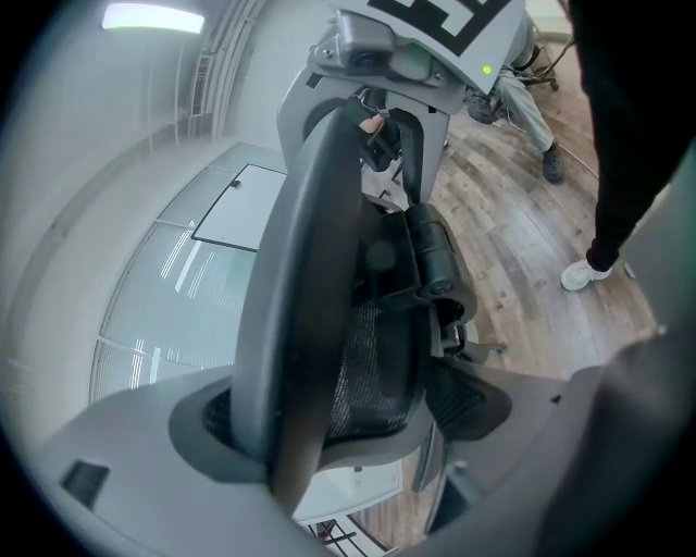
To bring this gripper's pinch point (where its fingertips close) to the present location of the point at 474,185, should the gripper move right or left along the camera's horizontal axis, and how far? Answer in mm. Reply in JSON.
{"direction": "right", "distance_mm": 914}

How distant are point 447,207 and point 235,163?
255.2 cm

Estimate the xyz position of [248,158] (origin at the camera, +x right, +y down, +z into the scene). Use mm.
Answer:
(-1447, -1744, 1834)

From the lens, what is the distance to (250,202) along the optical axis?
3.714 feet

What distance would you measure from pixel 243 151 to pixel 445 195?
9.149 ft

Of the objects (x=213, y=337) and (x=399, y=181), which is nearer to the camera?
(x=213, y=337)

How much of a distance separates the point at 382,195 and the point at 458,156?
3.344 ft

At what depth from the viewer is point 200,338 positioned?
0.817 m

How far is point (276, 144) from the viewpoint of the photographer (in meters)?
2.164

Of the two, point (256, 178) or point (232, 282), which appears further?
point (256, 178)

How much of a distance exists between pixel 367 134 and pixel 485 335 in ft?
5.502

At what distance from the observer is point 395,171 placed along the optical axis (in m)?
1.835

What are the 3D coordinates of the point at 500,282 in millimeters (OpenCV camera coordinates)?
(871, 19, 744)

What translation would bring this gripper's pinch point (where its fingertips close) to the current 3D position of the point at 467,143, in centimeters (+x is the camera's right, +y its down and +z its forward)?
(99.5, -121.0, 86.2)

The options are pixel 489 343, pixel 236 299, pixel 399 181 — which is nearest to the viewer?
pixel 489 343

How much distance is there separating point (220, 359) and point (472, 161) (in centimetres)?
230.0

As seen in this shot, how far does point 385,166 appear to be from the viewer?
1433 millimetres

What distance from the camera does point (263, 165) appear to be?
1.900 m

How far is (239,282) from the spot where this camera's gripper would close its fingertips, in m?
1.317

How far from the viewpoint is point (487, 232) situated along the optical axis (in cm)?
84.6

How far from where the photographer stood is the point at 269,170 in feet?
4.770

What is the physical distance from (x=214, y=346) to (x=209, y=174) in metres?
1.921

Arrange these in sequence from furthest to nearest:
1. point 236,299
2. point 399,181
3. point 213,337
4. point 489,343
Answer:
point 399,181 > point 236,299 > point 213,337 > point 489,343

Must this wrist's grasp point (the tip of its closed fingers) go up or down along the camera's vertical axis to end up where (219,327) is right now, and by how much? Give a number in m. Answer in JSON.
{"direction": "down", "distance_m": 0.277}

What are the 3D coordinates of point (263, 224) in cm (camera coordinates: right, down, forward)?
(-62.9, -40.2, 110.1)

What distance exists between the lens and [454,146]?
1.093 meters

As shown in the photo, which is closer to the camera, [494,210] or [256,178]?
[494,210]
